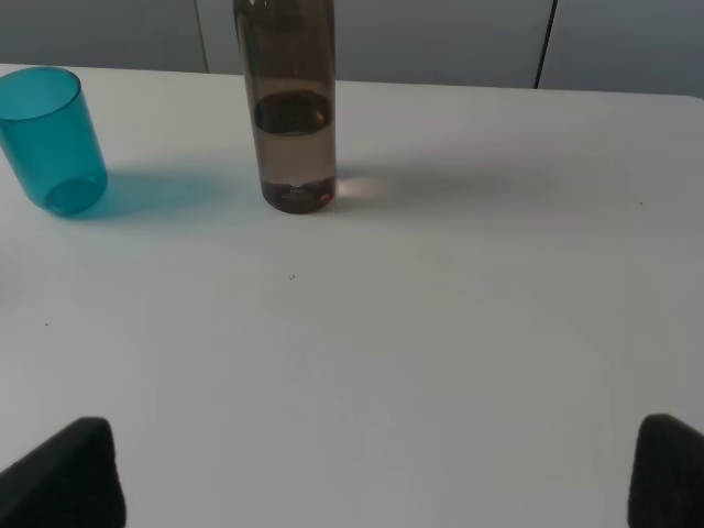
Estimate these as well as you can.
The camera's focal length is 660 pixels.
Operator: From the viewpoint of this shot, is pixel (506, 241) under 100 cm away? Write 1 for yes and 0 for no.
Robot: 1
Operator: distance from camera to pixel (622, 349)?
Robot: 44.3 cm
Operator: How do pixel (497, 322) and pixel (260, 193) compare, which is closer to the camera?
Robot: pixel (497, 322)
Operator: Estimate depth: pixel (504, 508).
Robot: 36.9 cm
